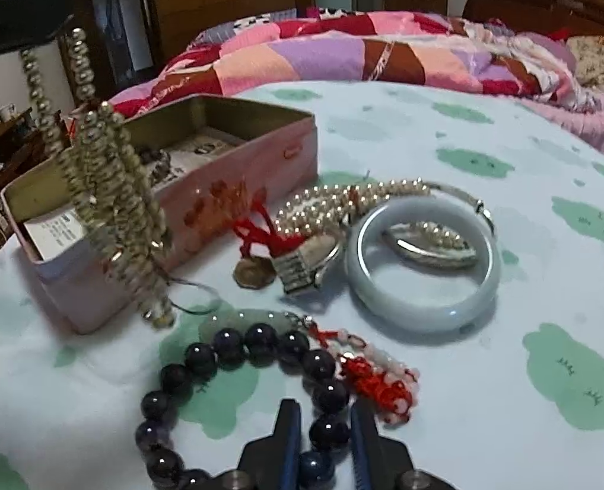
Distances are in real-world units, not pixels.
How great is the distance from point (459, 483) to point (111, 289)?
0.565 feet

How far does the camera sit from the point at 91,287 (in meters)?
0.15

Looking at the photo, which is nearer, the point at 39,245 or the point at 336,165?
the point at 39,245

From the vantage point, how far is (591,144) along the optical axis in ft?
3.12

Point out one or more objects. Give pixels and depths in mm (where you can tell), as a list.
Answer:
- silver chain (118, 194)
- red-tasselled trinket (272, 247): 185 mm
- tin (237, 176): 204 mm
- dark bead bracelet (237, 390)

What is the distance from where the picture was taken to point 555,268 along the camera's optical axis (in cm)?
17.1

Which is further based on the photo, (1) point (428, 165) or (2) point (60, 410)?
(1) point (428, 165)

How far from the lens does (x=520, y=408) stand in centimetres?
11.0

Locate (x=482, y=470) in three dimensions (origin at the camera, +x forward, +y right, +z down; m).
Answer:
(0.094, 0.062, 0.073)

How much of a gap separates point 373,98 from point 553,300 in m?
0.31

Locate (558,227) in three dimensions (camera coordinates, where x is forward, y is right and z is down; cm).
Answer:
(19.9, 16.9, -2.1)

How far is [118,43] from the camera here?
354.5 cm

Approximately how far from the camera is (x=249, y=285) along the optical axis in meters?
0.18

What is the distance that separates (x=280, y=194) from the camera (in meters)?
0.24

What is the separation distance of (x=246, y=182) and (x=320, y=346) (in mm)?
110

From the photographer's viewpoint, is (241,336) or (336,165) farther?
(336,165)

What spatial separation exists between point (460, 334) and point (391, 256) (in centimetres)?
5.9

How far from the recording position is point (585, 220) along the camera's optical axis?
0.20 metres
